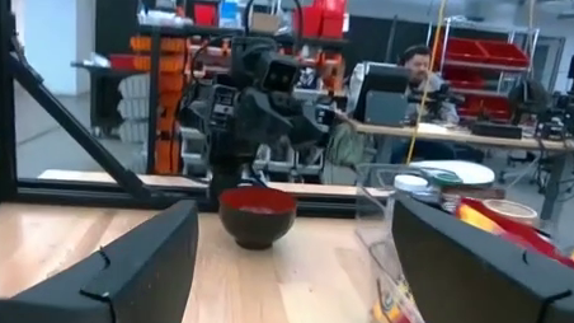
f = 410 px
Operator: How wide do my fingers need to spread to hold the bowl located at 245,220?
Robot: 10.1 cm
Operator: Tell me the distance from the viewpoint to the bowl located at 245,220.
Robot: 54.8 cm
